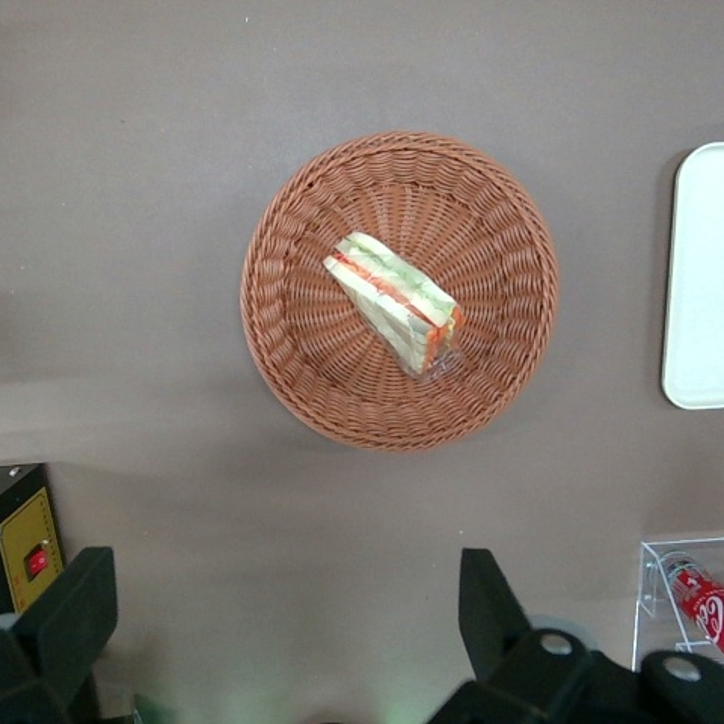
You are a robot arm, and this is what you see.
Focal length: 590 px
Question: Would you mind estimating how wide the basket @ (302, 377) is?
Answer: around 11.4 inches

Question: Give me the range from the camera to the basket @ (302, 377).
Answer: around 22.7 inches

